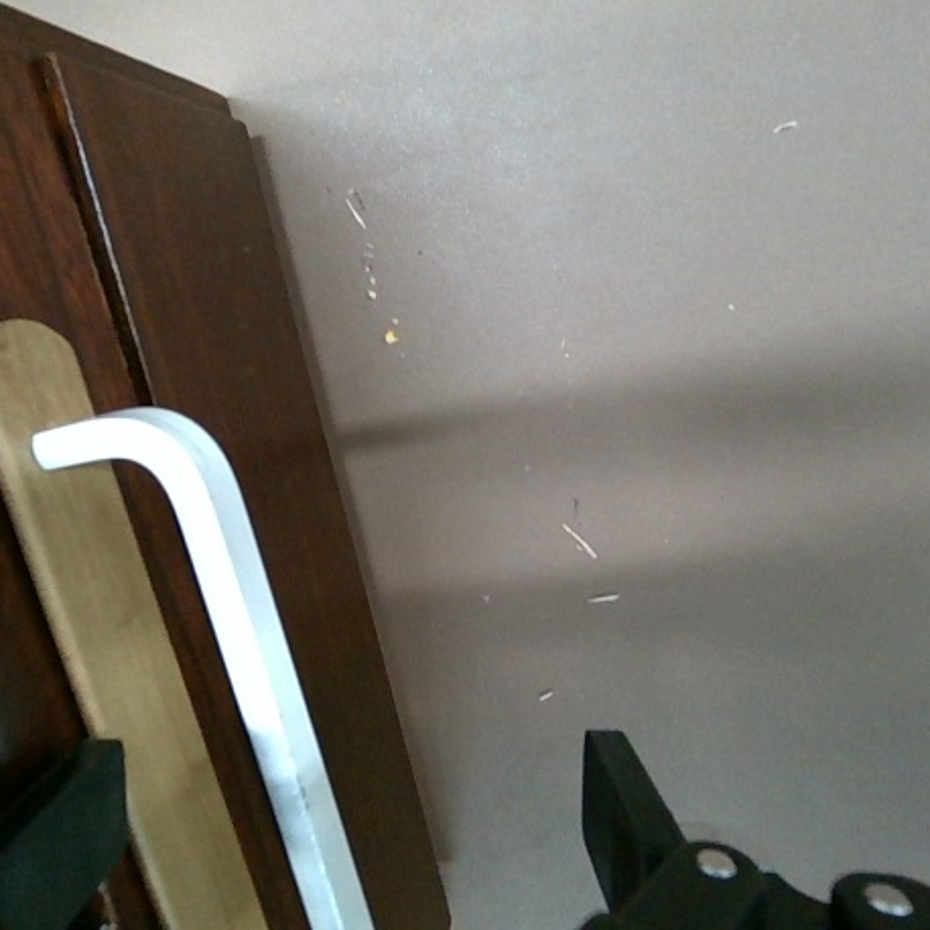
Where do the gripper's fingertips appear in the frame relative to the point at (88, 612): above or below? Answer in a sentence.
The gripper's fingertips appear below the point at (88, 612) in the frame.
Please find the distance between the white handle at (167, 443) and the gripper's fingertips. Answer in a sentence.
Right now, the white handle at (167, 443) is 7.5 cm from the gripper tips.
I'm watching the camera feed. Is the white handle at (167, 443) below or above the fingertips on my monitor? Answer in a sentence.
The white handle at (167, 443) appears above the fingertips in the picture.
